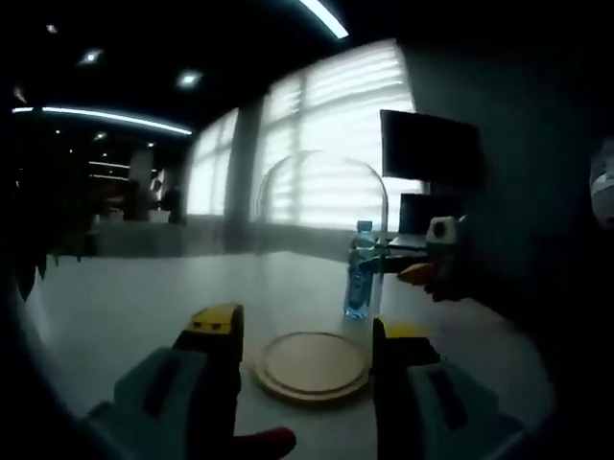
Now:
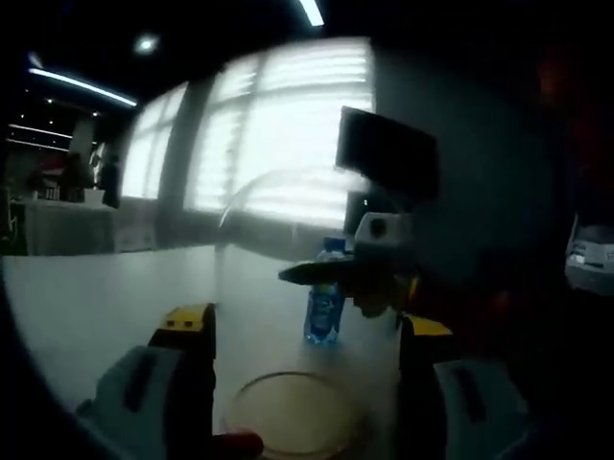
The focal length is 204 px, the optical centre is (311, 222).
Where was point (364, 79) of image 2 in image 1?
[400, 80]
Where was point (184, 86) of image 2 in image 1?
[235, 112]
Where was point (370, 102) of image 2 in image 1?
[410, 102]
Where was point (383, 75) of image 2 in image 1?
[417, 73]
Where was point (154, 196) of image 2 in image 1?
[220, 213]
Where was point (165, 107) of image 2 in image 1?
[221, 133]
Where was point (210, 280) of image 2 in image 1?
[269, 273]
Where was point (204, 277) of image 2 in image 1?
[264, 272]
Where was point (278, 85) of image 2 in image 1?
[323, 100]
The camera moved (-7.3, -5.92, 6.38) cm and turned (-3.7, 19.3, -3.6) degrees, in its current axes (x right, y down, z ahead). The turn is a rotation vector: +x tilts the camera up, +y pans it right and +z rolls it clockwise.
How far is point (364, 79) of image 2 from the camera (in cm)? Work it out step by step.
Match in image 1: (400, 80)
Lens distortion: too large to triangulate
Depth ≈ 133.2 cm
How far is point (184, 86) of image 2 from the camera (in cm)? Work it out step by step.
Match in image 1: (235, 112)
Lens distortion: too large to triangulate
Depth ≈ 207.2 cm
